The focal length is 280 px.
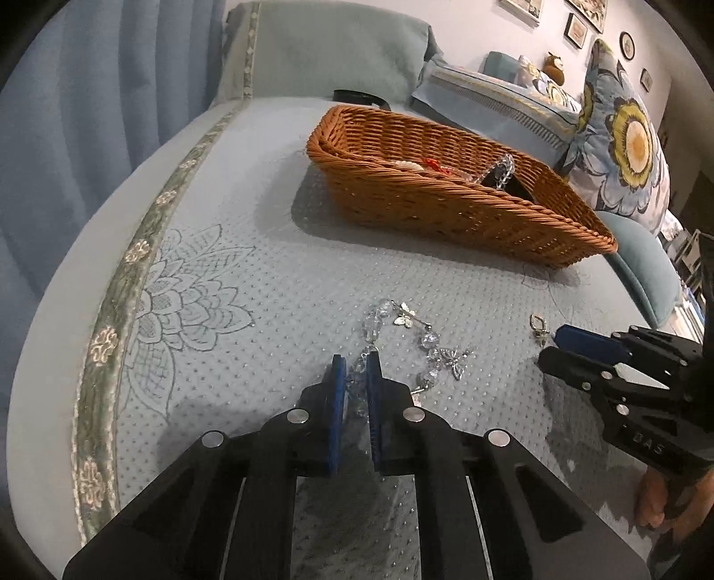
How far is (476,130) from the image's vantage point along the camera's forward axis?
60.1 cm

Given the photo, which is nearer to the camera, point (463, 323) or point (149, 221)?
point (463, 323)

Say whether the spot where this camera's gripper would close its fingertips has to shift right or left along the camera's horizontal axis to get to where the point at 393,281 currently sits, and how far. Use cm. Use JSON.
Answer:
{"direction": "right", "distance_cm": 2.3}

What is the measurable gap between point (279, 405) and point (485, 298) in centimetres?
14.8

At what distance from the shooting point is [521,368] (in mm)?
143

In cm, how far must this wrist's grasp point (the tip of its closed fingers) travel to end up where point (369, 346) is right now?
1.4

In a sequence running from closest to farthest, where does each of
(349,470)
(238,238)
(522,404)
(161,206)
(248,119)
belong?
(349,470) → (522,404) → (238,238) → (161,206) → (248,119)

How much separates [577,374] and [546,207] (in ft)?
0.809

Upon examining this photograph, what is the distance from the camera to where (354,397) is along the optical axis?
121 millimetres

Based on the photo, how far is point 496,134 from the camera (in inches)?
21.19

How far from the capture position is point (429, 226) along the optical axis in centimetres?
19.8

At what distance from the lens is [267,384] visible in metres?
0.118

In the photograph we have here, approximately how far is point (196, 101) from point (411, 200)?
0.921 m

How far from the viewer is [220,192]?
22.4 centimetres

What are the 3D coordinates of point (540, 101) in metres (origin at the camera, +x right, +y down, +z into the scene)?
(0.450, -0.476, 0.432)

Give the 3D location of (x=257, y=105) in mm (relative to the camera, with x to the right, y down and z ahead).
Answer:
(-288, -548, 612)

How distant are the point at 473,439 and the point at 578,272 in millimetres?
283

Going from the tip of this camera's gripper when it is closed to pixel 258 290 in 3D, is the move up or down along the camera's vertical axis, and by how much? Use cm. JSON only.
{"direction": "up", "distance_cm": 3.8}

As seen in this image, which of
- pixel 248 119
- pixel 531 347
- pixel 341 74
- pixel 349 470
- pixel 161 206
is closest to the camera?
pixel 349 470

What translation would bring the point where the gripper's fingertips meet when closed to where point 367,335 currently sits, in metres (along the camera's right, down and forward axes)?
(0.006, -0.013, 0.014)

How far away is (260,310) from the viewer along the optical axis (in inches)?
5.72

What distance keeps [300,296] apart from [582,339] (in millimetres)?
189

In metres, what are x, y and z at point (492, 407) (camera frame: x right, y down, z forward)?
(0.072, 0.060, 0.125)

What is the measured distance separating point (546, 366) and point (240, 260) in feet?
0.688

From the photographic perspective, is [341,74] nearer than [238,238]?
No

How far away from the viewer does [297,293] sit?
0.157 meters

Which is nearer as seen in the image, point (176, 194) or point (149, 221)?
point (149, 221)
